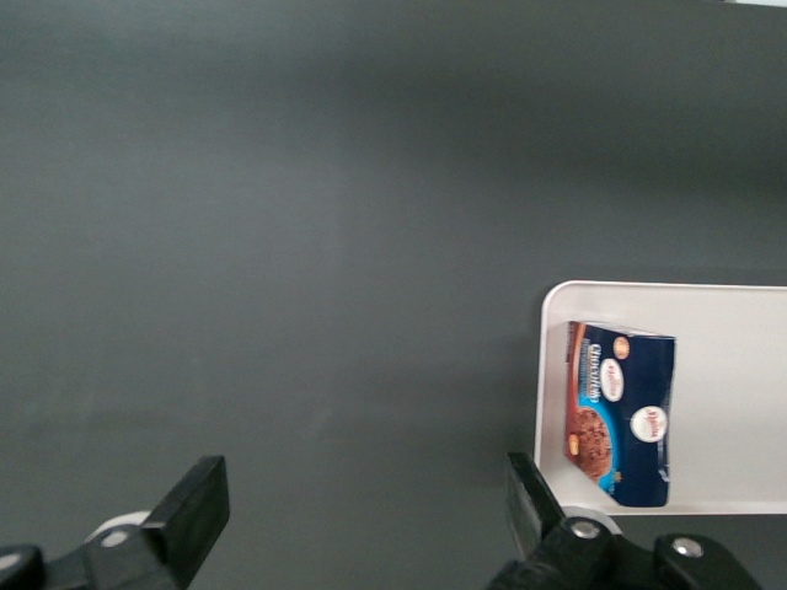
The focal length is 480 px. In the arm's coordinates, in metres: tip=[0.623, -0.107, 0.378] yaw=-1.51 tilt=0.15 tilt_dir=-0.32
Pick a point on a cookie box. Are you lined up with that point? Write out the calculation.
Cookie box: at (620, 411)
Where the gripper would land: (366, 339)
Error right in the image ≈ 0.225 m
Error up in the image ≈ -0.056 m
Image right, in the arm's axes = (cos(yaw), sin(yaw)) = (cos(-1.51), sin(-1.51)) = (0.061, -0.998)
Image up, in the arm's axes = (-sin(yaw), cos(yaw)) = (0.998, 0.061)
Move = error right · image right + error up · image up = 0.225 · (0.061, -0.998) + (-0.056) · (0.998, 0.061) = (-0.042, -0.228) m
New position = tip + move = (0.623, -0.107) + (-0.042, -0.228) = (0.581, -0.335) m
Length of the move = √((-0.042)² + (-0.228)²) = 0.232 m
Lined up (within 0.02 m)? 0.232 ≥ 0.02, so no
